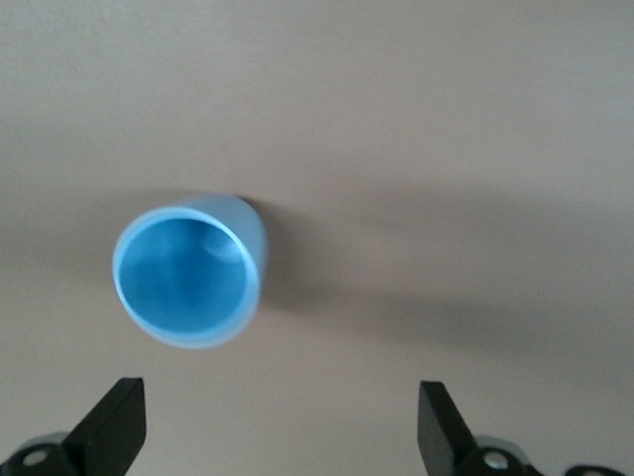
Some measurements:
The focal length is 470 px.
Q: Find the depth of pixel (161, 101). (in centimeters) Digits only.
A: 33.2
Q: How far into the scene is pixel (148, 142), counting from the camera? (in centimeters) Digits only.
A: 34.0
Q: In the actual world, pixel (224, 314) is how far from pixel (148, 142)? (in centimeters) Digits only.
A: 14.7
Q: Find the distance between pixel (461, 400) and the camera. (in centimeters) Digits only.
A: 38.7
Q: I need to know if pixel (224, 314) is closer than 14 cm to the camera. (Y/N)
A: N.
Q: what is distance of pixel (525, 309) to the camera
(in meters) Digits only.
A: 0.363
